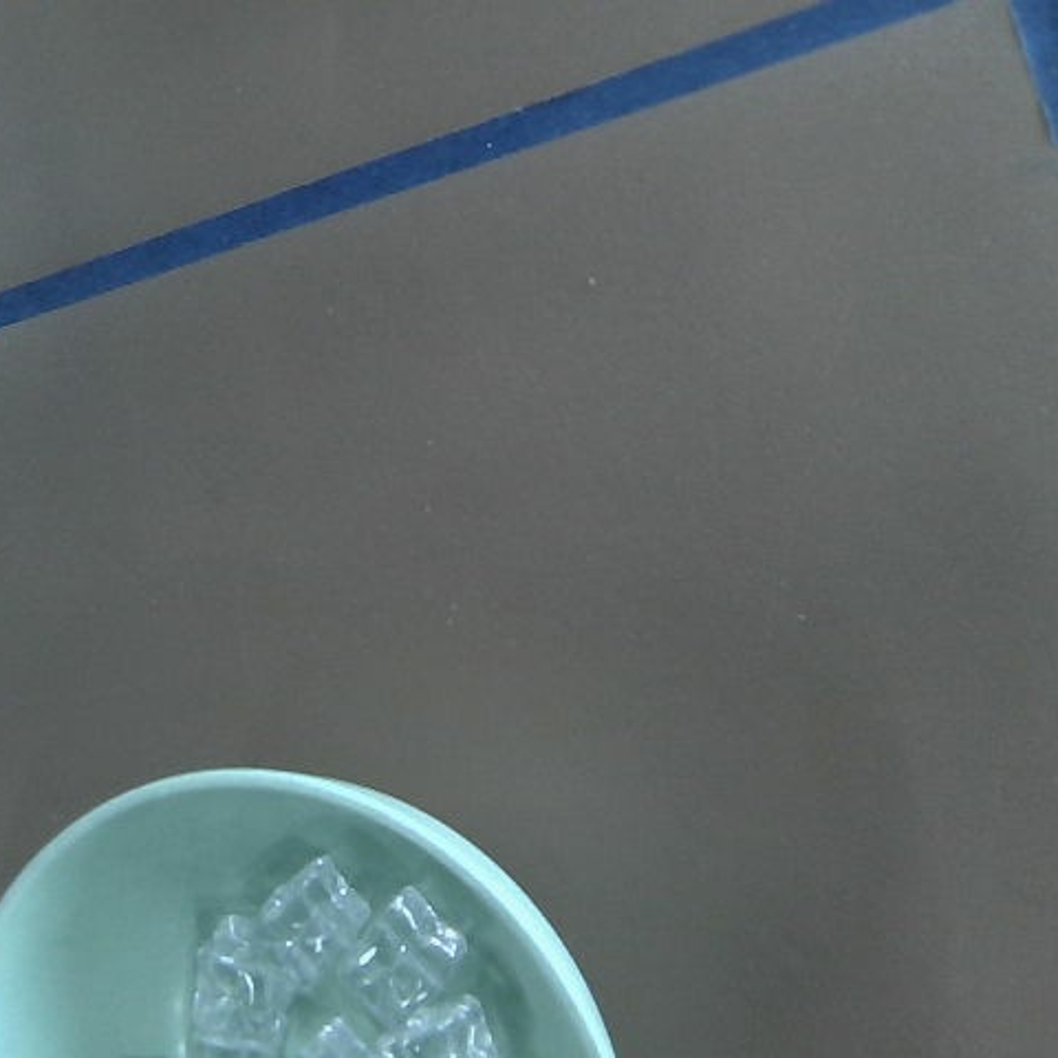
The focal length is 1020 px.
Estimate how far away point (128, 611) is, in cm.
26.5
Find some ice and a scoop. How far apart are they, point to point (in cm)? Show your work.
Ice: pixel (400, 968), depth ≈ 22.4 cm
Scoop: pixel (80, 957), depth ≈ 21.7 cm
Difference in the image plane ≈ 6.8 cm
Depth difference = 22.4 − 21.7 = 0.7 cm
Total distance = √(difference in the image plane² + depth difference²) = √(6.8² + 0.7²) = 6.8 cm
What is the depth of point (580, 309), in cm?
23.3
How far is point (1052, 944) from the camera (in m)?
0.195
